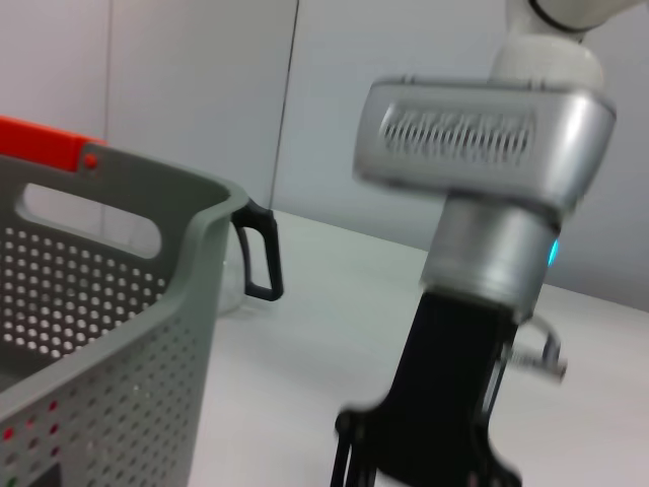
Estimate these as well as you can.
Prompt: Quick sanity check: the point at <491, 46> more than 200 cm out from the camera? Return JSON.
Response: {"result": false}

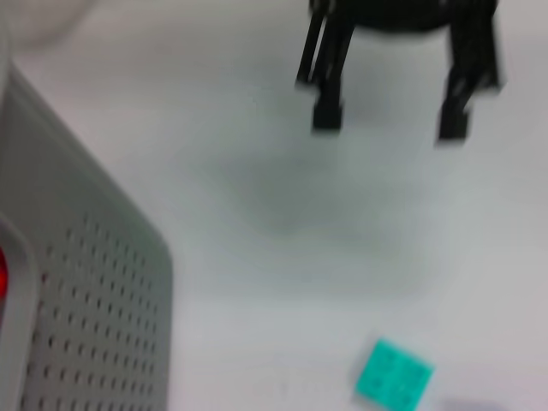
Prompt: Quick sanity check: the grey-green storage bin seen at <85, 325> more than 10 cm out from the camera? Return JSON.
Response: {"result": true}

